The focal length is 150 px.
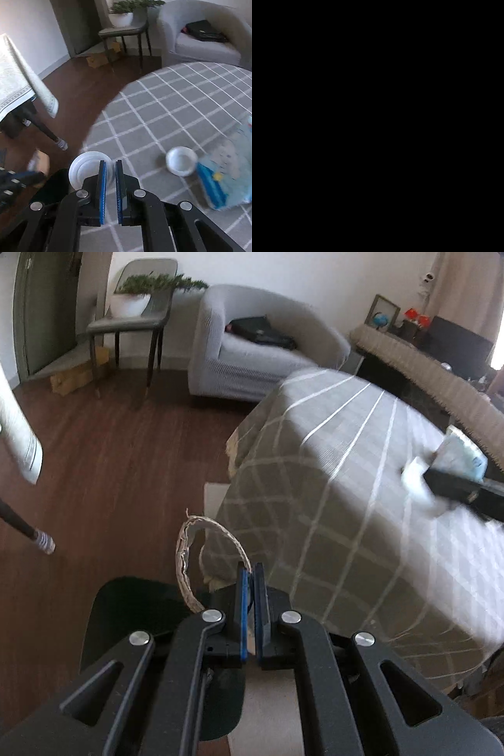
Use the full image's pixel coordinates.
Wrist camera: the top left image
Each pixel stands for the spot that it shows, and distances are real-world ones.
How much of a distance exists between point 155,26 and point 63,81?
1177 mm

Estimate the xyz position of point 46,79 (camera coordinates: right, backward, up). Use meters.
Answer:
(-1.059, -1.730, 0.631)

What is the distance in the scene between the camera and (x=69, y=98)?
4.101ft

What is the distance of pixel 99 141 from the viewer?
18.6cm

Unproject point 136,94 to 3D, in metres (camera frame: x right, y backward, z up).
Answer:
(0.017, -0.239, 0.050)

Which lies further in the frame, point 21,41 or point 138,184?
point 21,41

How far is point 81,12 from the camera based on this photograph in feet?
6.102

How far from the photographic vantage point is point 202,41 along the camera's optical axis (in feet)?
2.739

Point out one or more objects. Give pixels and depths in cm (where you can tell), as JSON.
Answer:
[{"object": "checked table", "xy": [184, 97], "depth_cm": 21.9}, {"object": "white plastic lid", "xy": [84, 168]}]

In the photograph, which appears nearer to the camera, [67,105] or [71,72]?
[67,105]

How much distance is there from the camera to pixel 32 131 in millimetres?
1025

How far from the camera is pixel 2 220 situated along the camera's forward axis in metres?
0.525

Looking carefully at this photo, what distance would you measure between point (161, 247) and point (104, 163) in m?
0.084

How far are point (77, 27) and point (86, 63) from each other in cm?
80.1

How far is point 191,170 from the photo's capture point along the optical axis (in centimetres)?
14.1

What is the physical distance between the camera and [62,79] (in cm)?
157.6

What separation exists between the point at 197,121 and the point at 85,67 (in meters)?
1.721

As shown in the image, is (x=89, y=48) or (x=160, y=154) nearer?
(x=160, y=154)
